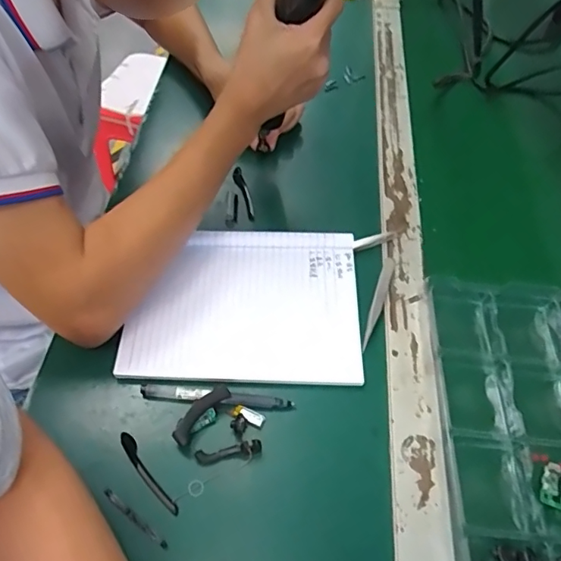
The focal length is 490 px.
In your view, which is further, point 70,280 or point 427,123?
point 427,123

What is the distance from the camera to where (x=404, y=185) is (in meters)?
0.576

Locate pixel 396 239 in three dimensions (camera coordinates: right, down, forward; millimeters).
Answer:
(120, -42, 521)

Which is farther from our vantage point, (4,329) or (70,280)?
(4,329)

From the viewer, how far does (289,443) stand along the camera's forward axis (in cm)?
38.0

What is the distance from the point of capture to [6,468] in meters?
0.266

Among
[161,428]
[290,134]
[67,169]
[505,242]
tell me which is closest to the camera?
[161,428]

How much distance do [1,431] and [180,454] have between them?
0.140m

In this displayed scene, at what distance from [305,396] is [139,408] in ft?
0.449

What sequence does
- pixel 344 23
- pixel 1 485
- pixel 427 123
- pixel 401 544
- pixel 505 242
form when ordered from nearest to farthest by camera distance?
pixel 1 485, pixel 401 544, pixel 427 123, pixel 505 242, pixel 344 23

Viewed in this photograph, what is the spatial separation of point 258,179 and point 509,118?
0.388 meters

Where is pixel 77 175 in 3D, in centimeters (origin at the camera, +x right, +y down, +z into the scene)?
(-25.3, -13.0, 60.5)

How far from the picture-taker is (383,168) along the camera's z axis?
1.942 ft

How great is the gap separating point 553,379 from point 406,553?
0.681ft

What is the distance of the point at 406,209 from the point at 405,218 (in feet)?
0.041

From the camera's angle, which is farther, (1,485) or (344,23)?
(344,23)

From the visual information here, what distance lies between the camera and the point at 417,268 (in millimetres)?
499

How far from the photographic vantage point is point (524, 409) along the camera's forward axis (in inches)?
16.14

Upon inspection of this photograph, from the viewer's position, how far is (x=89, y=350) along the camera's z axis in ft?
1.368

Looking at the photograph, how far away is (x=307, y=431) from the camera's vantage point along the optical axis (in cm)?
38.5

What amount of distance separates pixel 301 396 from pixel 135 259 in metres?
0.175

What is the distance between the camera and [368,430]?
387 millimetres

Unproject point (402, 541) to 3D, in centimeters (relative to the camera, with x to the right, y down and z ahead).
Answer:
(8.6, 18.4, 33.7)
